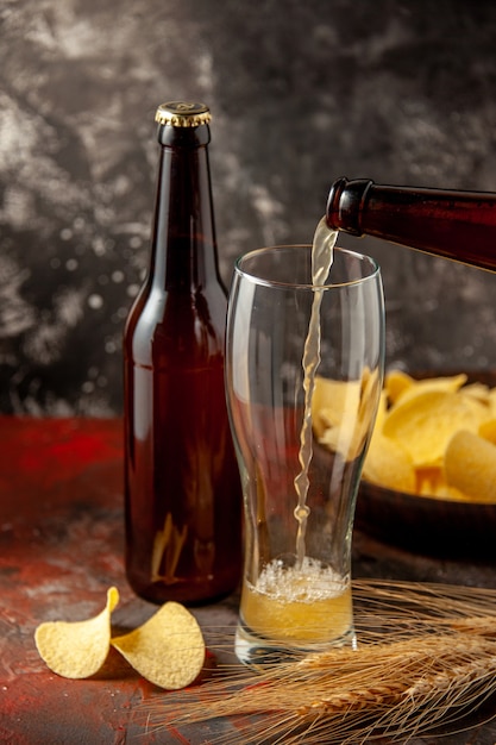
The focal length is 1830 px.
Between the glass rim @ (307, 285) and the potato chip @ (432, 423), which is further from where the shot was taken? The potato chip.
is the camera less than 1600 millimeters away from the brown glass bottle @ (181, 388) Yep.
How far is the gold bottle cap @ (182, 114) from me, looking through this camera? About 885 millimeters.
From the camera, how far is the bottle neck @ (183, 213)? About 905 millimeters.
